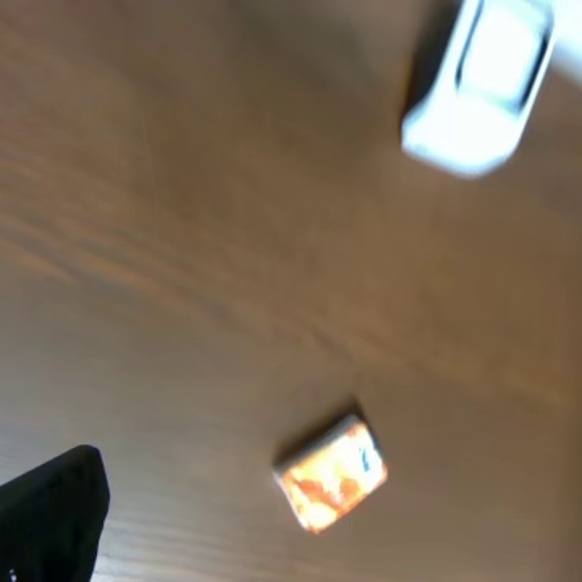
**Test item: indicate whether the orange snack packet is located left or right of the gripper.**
Left.

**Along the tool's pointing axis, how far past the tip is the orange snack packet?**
0.21 m.

